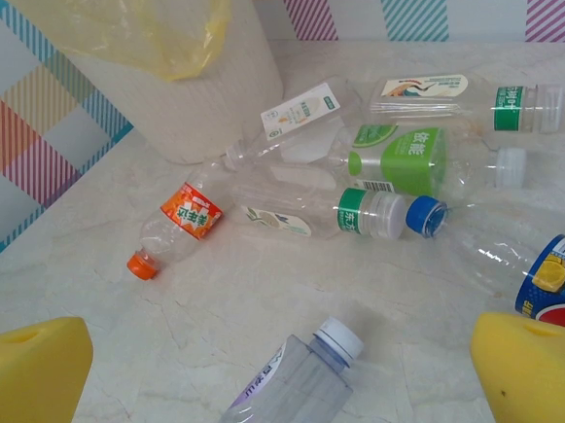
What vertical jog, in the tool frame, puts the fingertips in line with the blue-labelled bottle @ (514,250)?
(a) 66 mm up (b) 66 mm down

b

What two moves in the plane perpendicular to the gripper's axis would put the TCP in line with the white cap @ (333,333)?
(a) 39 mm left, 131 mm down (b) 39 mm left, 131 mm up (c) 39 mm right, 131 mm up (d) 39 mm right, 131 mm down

d

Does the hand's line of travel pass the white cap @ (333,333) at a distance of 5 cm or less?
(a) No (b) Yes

a

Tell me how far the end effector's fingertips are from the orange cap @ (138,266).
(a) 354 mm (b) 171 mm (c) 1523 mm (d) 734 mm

a

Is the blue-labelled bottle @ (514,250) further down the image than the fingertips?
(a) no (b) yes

a

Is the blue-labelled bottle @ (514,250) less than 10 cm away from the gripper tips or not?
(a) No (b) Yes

a

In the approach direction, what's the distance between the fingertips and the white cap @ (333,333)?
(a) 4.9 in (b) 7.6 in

a

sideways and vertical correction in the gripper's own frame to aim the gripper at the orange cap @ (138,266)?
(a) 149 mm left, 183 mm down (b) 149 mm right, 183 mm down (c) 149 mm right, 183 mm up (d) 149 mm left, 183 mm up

a

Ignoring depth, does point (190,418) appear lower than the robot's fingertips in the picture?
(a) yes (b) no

a

